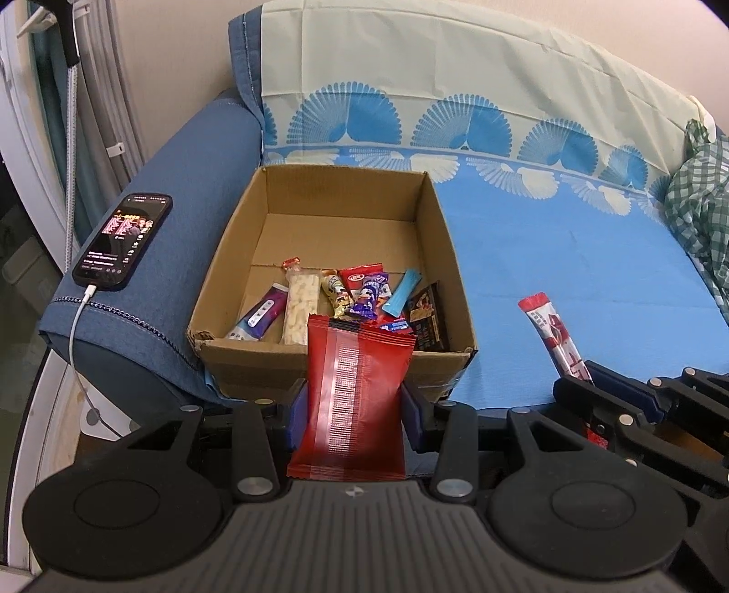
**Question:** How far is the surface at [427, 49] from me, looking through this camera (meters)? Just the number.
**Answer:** 0.621

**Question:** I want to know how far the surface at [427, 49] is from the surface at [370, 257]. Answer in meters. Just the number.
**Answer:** 0.551

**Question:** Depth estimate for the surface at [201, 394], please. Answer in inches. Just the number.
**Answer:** 14.2

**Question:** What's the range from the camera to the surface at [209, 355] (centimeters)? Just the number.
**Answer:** 31.4

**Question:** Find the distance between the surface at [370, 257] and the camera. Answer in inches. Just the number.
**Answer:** 21.2

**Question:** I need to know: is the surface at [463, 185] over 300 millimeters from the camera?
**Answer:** yep

